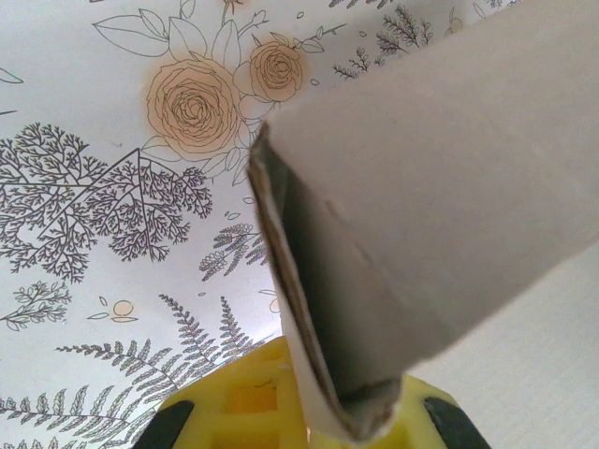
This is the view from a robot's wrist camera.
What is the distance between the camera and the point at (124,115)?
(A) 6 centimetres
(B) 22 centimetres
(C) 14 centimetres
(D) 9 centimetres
(C) 14 centimetres
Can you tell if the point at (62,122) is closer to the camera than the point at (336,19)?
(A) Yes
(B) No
(A) Yes
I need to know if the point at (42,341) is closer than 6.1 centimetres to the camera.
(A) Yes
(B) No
(B) No
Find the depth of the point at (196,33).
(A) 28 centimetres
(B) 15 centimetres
(B) 15 centimetres
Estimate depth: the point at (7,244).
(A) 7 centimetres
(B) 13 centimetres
(B) 13 centimetres
